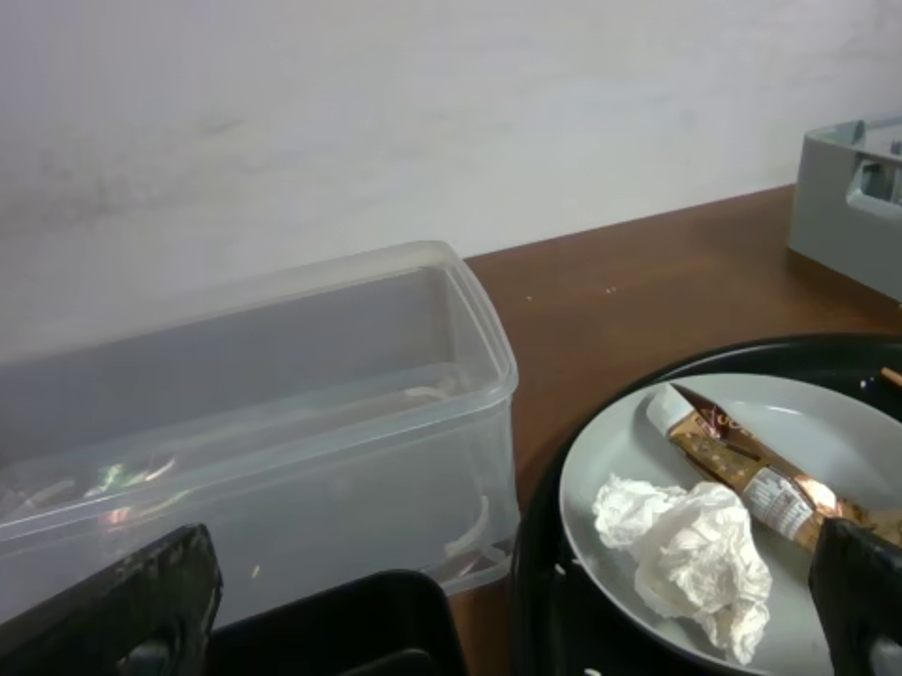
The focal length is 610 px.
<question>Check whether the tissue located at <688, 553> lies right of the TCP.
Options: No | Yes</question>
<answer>Yes</answer>
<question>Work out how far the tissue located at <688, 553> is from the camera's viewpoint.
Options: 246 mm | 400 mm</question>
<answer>246 mm</answer>
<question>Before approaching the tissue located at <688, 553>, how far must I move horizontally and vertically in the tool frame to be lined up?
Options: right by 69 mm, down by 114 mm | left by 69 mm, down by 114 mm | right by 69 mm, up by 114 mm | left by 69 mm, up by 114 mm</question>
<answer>right by 69 mm, down by 114 mm</answer>
